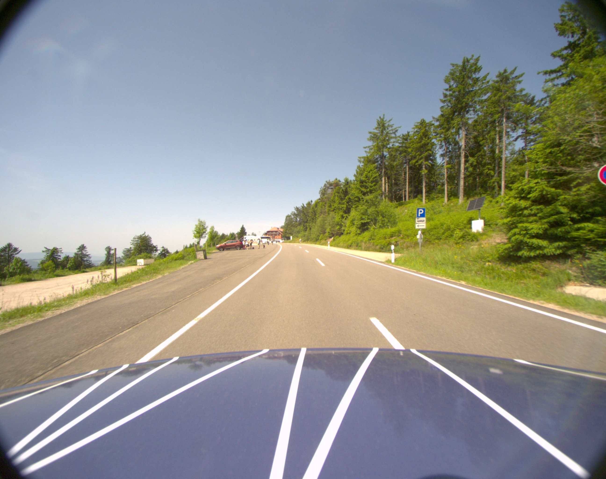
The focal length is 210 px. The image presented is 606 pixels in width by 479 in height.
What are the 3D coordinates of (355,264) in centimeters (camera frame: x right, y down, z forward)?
(326, 143, 1346)

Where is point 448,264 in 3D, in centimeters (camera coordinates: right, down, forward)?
(728, 113, 1077)

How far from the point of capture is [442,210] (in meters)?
32.5

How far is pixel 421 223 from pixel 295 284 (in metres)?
9.75

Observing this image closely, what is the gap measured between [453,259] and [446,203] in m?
41.9

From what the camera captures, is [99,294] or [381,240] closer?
[99,294]

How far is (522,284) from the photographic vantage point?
7.17 m

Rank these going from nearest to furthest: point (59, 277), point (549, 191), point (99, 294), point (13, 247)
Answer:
point (549, 191), point (99, 294), point (59, 277), point (13, 247)

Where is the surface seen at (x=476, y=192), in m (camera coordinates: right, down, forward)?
(41.08, -11.84, 50.64)

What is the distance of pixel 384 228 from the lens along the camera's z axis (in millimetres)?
29813

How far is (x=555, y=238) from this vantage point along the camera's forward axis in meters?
6.81

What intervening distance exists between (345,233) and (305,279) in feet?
115

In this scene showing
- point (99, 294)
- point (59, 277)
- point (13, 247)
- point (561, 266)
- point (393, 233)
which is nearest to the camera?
point (561, 266)

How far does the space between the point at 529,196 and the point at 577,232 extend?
6.83ft

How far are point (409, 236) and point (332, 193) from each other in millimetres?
45375

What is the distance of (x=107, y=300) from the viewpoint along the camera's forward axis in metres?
7.20

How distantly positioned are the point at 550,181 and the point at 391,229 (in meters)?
21.1

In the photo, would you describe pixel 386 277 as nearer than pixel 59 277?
Yes

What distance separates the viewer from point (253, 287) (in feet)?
24.6

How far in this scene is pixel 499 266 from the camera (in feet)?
28.7

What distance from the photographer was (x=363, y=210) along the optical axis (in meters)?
35.1

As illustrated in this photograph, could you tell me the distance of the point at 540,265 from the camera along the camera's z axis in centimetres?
717

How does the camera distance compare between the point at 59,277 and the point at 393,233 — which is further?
the point at 59,277
